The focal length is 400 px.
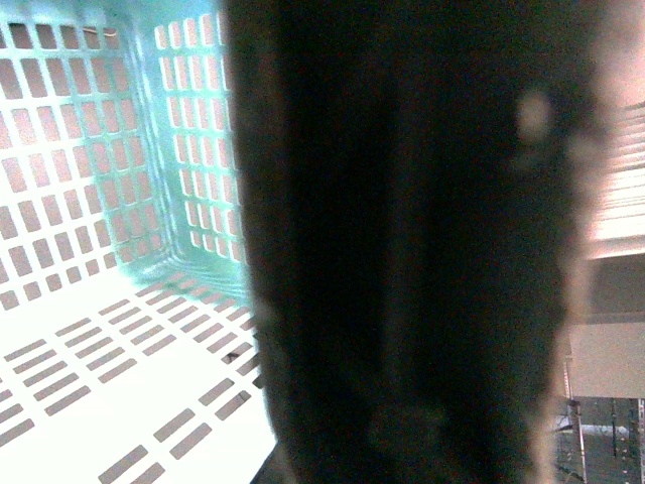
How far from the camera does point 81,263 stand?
0.301 metres

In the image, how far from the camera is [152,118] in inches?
11.39

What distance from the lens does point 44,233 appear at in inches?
11.42

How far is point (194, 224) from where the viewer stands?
308 millimetres

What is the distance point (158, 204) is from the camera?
309mm

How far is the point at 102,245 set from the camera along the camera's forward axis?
0.998ft
